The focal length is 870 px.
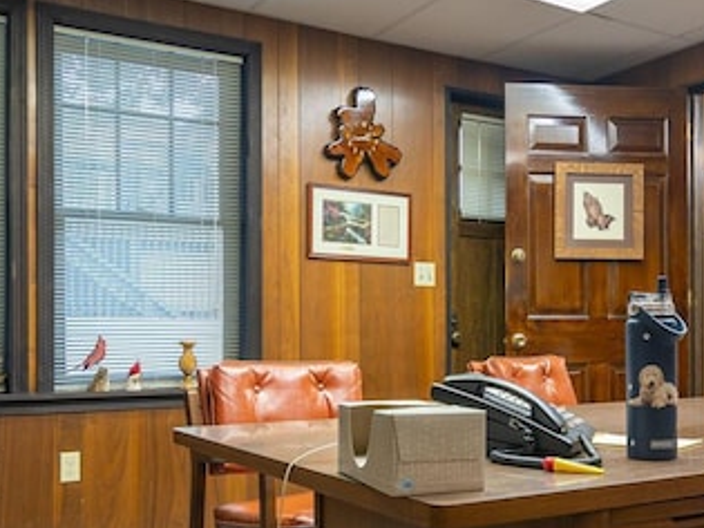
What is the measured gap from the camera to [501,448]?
135cm

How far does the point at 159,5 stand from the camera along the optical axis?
13.1ft

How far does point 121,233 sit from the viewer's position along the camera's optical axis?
393 cm

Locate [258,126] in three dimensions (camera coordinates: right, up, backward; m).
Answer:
(-0.42, 0.63, -4.12)

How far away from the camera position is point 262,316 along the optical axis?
407cm

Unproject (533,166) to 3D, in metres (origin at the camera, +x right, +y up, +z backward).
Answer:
(0.91, 0.49, -4.31)

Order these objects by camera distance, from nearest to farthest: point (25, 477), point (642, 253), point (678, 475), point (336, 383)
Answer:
point (678, 475) → point (336, 383) → point (25, 477) → point (642, 253)

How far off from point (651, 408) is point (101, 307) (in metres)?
3.00

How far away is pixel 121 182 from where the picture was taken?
395 cm

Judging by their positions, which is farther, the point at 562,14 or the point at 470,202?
the point at 470,202

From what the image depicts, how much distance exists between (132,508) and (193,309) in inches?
35.6

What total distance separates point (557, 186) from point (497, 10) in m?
0.92

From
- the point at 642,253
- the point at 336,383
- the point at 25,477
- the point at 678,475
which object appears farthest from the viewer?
the point at 642,253

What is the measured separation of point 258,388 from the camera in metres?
2.57

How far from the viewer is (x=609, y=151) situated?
14.2ft

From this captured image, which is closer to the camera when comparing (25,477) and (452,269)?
(25,477)

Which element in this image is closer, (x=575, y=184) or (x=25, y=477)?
(x=25, y=477)

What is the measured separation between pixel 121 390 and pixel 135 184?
35.4 inches

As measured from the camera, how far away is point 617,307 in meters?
4.29

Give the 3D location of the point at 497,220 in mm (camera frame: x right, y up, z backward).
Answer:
(819, 244, -4833)

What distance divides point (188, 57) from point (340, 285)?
4.09 feet

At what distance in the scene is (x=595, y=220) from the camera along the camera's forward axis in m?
4.30

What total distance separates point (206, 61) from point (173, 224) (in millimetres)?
770
